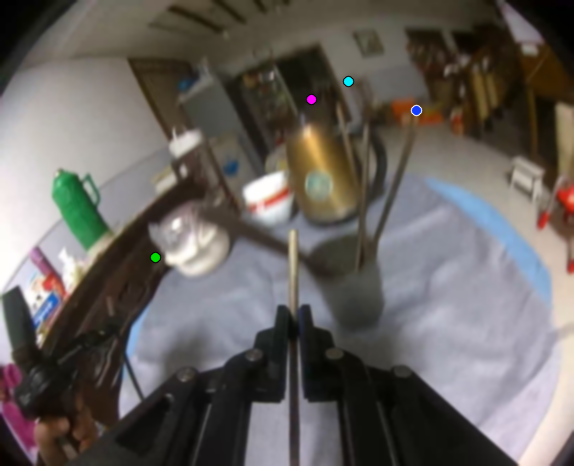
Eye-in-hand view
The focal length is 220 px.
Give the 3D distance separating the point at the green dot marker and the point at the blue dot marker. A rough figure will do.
14 ft.

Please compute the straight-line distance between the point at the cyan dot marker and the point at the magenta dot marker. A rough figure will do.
3 ft.

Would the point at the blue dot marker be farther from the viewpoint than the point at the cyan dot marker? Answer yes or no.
No.

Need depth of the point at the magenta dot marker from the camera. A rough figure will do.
13 ft.

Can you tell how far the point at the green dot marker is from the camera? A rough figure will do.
2 ft.

